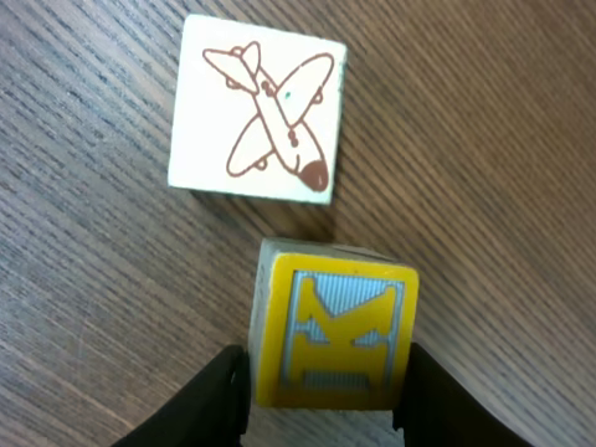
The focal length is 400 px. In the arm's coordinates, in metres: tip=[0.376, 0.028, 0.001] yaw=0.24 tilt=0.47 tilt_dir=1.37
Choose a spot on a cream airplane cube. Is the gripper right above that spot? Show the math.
Cream airplane cube: pixel (255, 137)
Going straight down, the gripper lands at: (322, 366)
Error right in the picture ≈ -0.018 m
Error up in the picture ≈ 0.050 m
Picture right, in the arm's axes = (cos(yaw), sin(yaw)) = (cos(0.24), sin(0.24)) = (0.971, 0.238)
Picture up, in the arm's axes = (-sin(yaw), cos(yaw)) = (-0.238, 0.971)
Move = error right × picture right + error up × picture up = -0.018 × (0.971, 0.238) + 0.050 × (-0.238, 0.971) = (-0.029, 0.044) m
Target = tip + move = (0.376, 0.028) + (-0.029, 0.044) = (0.347, 0.072) m
Length of the move = √((-0.029)² + 0.044²) = 0.053 m
Lined up (within 0.02 m)? 0.053 ≥ 0.02, so no
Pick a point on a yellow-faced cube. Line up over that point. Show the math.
Yellow-faced cube: pixel (334, 296)
Going straight down, the gripper lands at: (322, 366)
Error right in the picture ≈ -0.002 m
Error up in the picture ≈ 0.020 m
Picture right, in the arm's axes = (cos(yaw), sin(yaw)) = (cos(0.24), sin(0.24)) = (0.971, 0.238)
Picture up, in the arm's axes = (-sin(yaw), cos(yaw)) = (-0.238, 0.971)
Move = error right × picture right + error up × picture up = -0.002 × (0.971, 0.238) + 0.020 × (-0.238, 0.971) = (-0.007, 0.019) m
Target = tip + move = (0.376, 0.028) + (-0.007, 0.019) = (0.369, 0.047) m
Length of the move = √((-0.007)² + 0.019²) = 0.02025 m
Lined up before the move (within 0.02 m)? 0.02025 ≥ 0.02, so no
